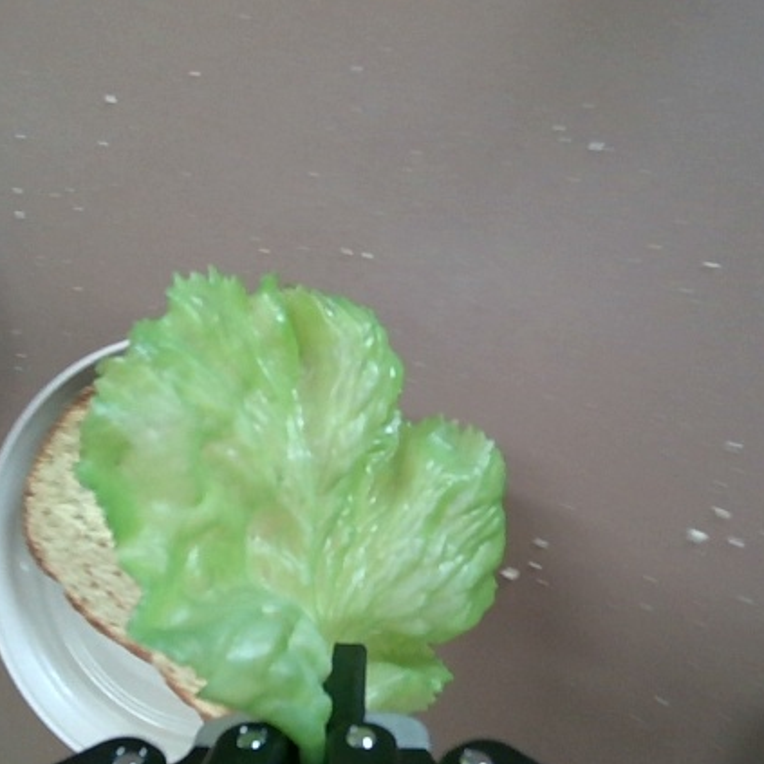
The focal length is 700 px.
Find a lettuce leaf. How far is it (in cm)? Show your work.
Pixel: (288, 513)
Edges: (110, 360), (450, 640)
Span in pixels = sqrt((450 - 110)^2 + (640 - 360)^2) = 440 px
Actual span: about 9.7 cm
Depth = focal length * actual span / span in pixels = 700 * 9.7 / 440 = 15.4 cm
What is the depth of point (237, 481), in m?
0.140
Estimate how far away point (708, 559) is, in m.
0.277
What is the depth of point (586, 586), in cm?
28.7
